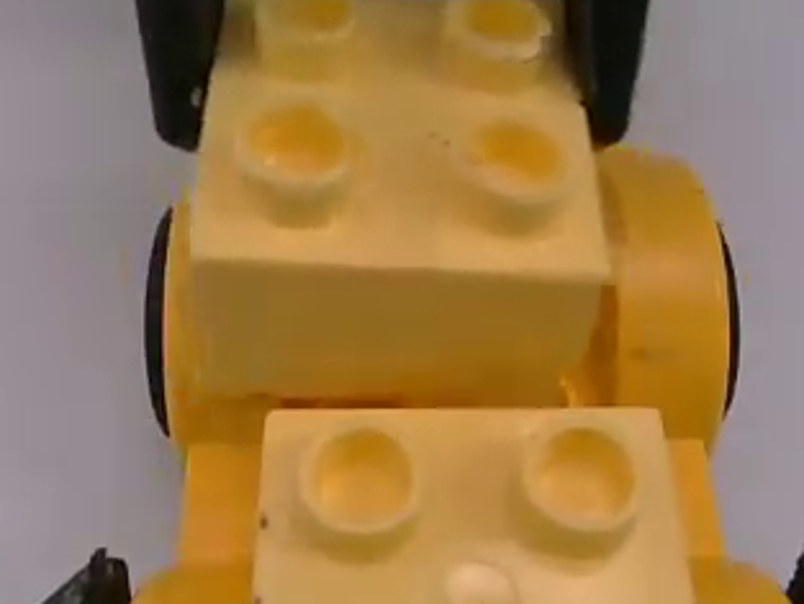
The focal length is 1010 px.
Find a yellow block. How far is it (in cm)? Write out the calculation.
Position in the image: (389, 322)
Edge pixels: (197, 183), (602, 196)
Size in pixels = sqrt((602 - 197)^2 + (196 - 183)^2) = 405 px
Actual size ≈ 3.3 cm
Depth = focal length * actual size / size in pixels = 1010 * 3.3 / 405 = 8.2 cm
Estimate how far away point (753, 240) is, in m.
0.14
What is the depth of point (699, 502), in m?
0.09
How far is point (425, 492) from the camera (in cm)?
7.5
